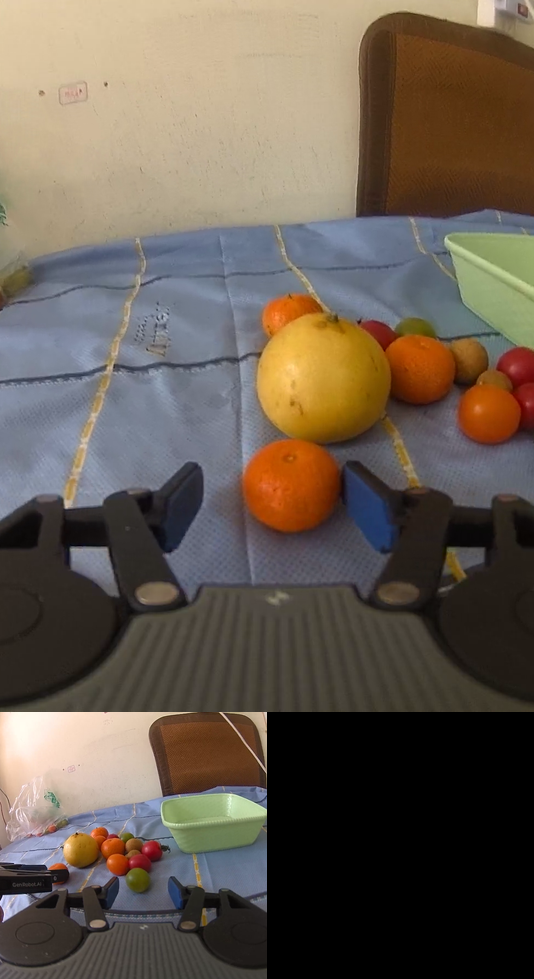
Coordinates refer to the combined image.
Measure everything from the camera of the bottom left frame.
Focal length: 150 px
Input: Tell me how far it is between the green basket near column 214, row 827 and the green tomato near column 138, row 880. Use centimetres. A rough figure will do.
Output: 11 cm
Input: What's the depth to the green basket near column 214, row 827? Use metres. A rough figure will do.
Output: 0.18 m
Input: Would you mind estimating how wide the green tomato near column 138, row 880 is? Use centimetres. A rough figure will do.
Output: 3 cm
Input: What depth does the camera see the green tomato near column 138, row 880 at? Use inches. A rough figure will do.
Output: 7 in
